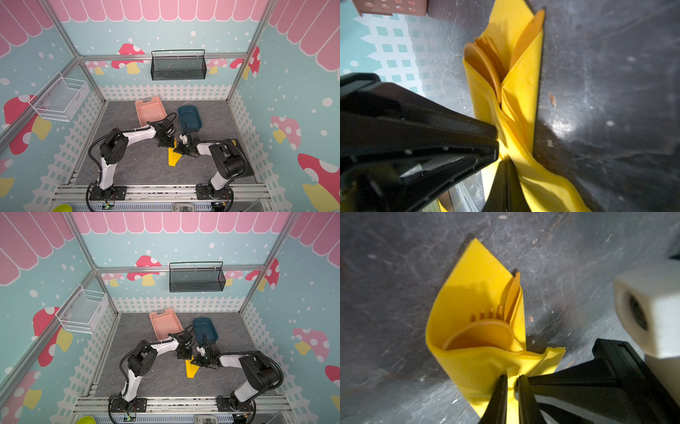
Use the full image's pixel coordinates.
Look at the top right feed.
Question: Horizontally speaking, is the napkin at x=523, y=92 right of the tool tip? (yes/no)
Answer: Yes

